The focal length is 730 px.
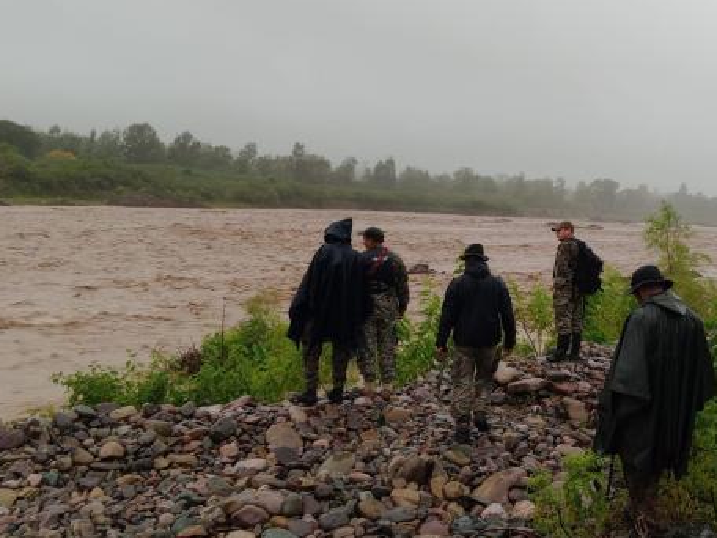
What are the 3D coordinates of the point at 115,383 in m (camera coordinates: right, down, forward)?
(-2.98, 1.41, 9.55)

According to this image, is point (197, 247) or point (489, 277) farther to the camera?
point (197, 247)

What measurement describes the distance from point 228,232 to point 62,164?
80.2 ft

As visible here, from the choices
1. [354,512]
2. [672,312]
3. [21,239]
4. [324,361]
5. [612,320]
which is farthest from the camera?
[21,239]

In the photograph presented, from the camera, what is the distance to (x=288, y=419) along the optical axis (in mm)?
7672

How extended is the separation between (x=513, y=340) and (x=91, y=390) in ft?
17.3

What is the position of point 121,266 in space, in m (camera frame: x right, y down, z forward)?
(-8.24, -0.10, 26.96)

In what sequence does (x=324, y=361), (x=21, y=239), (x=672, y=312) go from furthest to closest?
(x=21, y=239) > (x=324, y=361) > (x=672, y=312)

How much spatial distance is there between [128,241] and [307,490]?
2979 cm

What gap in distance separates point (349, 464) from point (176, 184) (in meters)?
63.3

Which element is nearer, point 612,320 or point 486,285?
point 486,285

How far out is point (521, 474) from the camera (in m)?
6.21

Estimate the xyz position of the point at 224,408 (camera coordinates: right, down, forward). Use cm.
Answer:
(-145, 153, 832)

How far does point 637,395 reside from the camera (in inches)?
182

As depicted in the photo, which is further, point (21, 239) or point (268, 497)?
point (21, 239)

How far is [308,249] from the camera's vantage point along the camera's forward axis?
35911mm

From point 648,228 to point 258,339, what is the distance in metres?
6.23

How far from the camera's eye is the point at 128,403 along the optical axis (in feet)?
30.2

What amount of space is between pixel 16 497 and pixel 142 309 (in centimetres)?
1312

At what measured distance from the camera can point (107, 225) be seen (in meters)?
40.1

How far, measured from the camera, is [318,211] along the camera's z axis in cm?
7223

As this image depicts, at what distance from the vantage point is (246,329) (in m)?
11.6

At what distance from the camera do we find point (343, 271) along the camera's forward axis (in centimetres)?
775
